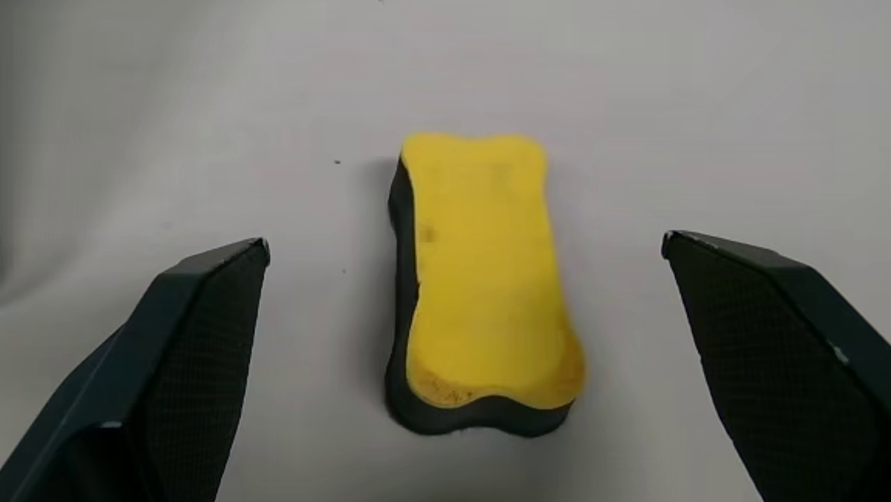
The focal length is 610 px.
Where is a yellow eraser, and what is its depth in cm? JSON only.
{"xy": [482, 283], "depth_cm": 11.8}
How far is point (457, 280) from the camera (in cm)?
11.8
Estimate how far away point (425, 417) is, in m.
0.109
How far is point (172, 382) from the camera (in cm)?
6.5
